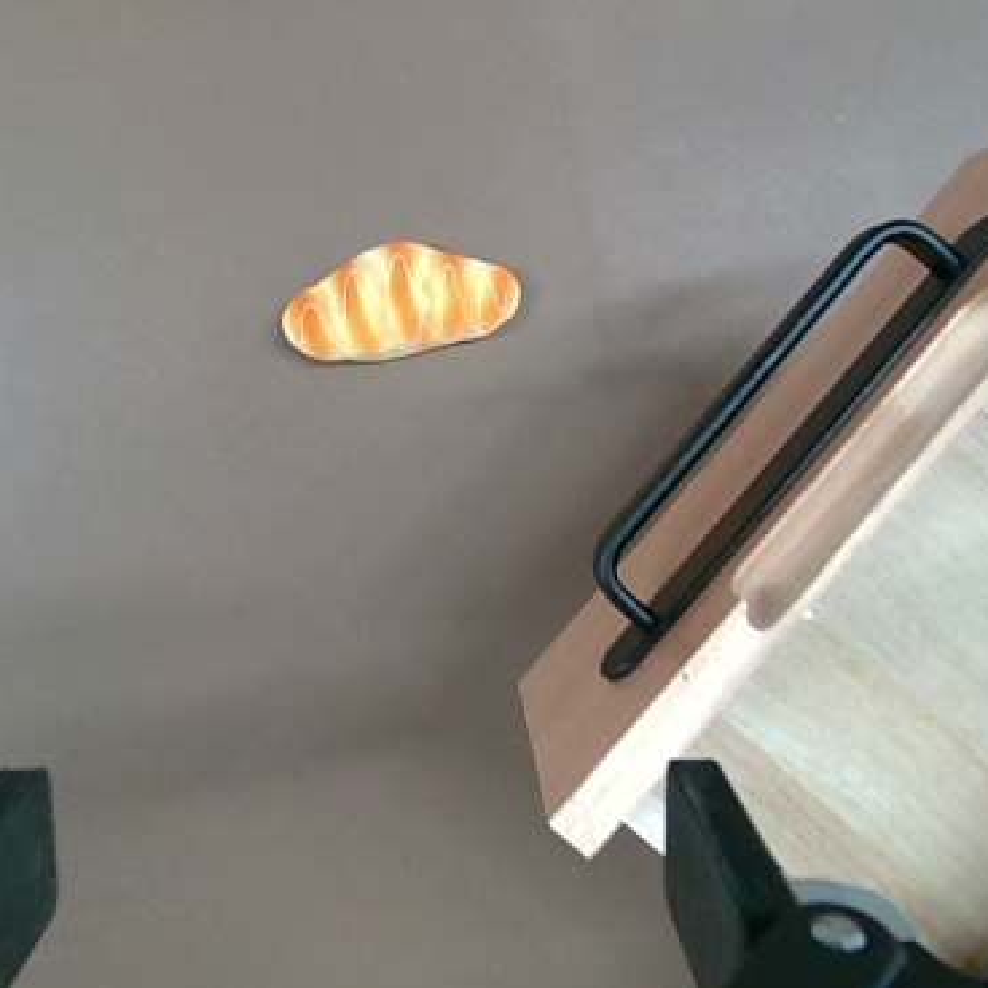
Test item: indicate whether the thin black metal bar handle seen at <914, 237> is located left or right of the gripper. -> The answer is right.
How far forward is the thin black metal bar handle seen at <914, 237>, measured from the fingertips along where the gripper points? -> About 20.0 cm along the axis.
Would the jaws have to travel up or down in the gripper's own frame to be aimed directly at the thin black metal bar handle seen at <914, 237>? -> It's up in the gripper's frame.
